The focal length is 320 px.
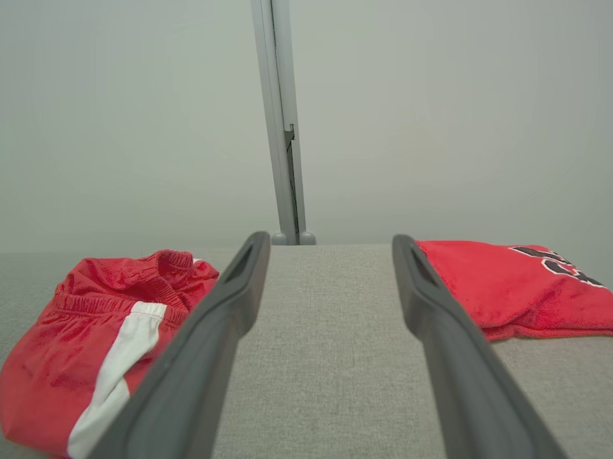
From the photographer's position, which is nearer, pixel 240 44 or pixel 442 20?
pixel 442 20

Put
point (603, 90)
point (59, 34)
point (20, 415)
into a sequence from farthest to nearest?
point (59, 34), point (603, 90), point (20, 415)

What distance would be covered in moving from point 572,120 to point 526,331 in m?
0.539

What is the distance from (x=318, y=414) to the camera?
0.744ft

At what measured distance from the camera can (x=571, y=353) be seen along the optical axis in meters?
0.249

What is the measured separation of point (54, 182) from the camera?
79.6 centimetres

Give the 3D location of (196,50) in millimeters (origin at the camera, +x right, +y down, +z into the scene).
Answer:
(-215, -353, 621)

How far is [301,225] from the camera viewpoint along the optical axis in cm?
76.5

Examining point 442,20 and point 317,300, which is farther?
point 442,20

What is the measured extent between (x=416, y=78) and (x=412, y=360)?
0.531m

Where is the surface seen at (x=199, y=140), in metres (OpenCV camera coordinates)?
(-0.231, -0.195, 0.698)

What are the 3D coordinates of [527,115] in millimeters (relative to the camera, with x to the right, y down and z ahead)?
(437, -227, 570)

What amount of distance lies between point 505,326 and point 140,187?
784 mm

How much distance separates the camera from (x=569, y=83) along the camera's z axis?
1.742ft

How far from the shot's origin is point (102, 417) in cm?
19.9

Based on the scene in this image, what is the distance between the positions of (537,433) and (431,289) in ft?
0.120

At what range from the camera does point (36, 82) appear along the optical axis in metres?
0.695

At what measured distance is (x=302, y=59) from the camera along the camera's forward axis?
0.601 metres

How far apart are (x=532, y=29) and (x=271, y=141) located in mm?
539

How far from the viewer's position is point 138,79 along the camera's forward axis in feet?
2.169

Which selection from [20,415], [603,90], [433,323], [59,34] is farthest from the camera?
[59,34]

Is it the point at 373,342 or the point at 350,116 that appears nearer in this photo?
the point at 373,342

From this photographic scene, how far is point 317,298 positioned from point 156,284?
15.8 centimetres
